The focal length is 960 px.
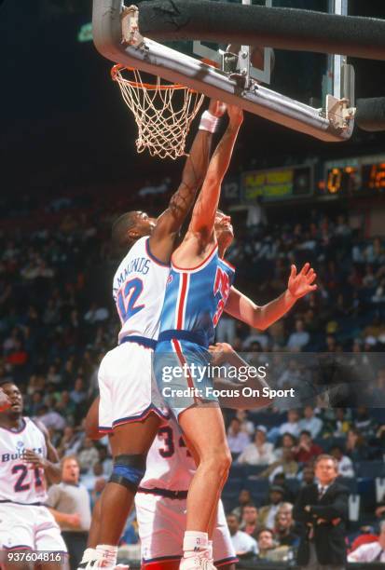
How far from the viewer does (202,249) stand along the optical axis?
5.12 m

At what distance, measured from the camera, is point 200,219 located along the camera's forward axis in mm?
5051

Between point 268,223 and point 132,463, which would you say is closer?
point 132,463

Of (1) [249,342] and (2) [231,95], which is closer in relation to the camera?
(2) [231,95]

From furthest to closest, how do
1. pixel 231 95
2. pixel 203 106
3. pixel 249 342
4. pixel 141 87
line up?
pixel 249 342
pixel 203 106
pixel 141 87
pixel 231 95

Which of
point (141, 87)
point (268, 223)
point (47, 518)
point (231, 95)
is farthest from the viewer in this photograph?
point (268, 223)

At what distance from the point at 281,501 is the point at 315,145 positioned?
11.9 metres

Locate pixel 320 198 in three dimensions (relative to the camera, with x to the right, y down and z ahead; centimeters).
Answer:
(267, -180, 1997)

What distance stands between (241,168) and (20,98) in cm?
689

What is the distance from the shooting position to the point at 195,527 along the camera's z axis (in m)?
4.52

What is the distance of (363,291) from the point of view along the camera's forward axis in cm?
1664

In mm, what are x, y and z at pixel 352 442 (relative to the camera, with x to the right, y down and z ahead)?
(1909, 1881, 11391)

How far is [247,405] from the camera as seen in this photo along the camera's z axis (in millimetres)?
5531

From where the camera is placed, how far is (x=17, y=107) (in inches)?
1000

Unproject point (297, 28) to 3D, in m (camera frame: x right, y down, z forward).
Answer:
(0.38, -0.92, 3.41)

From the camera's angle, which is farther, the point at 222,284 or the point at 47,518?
the point at 47,518

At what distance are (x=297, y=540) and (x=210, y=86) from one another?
6.61 metres

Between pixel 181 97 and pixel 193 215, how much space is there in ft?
3.70

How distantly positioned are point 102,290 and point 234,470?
9.47 meters

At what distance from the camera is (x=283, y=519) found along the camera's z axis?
10.2 m

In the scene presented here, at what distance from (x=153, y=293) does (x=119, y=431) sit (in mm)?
813

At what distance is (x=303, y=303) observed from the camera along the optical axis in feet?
55.9

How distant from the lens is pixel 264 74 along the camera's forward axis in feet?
16.3
